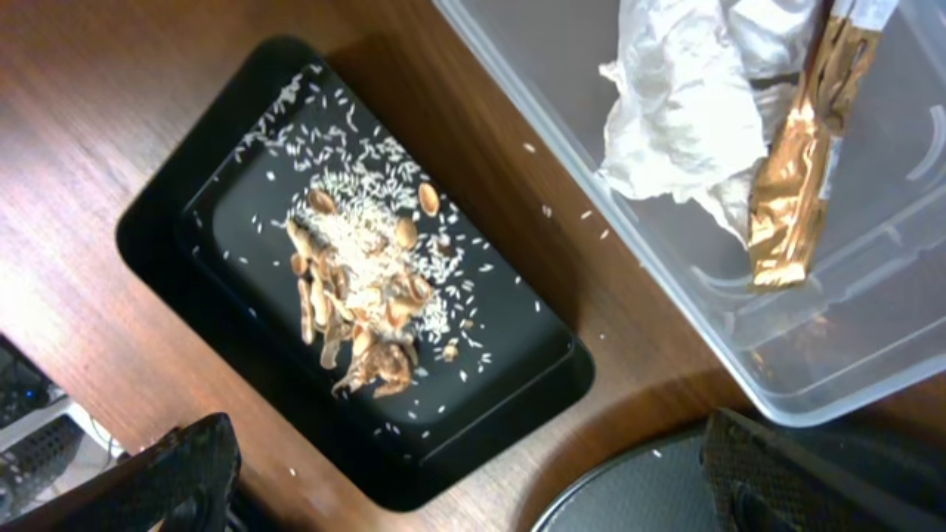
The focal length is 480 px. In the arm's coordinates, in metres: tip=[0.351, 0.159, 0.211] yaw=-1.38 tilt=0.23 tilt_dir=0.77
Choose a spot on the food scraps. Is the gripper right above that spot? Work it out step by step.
Food scraps: at (355, 302)
Going straight down, the gripper lands at: (517, 231)
Error right in the image ≈ -0.107 m
Error up in the image ≈ -0.051 m
Image right, in the arm's axes = (cos(yaw), sin(yaw)) = (cos(-1.38), sin(-1.38)) = (0.190, -0.982)
Image up, in the arm's axes = (-sin(yaw), cos(yaw)) = (0.982, 0.190)
Move = error right × image right + error up × image up = -0.107 × (0.190, -0.982) + (-0.051) × (0.982, 0.190) = (-0.070, 0.095) m
Target = tip + move = (0.351, 0.159) + (-0.070, 0.095) = (0.281, 0.254) m
Length of the move = √((-0.070)² + 0.095²) = 0.118 m
Lined up (within 0.02 m)? 0.118 ≥ 0.02, so no
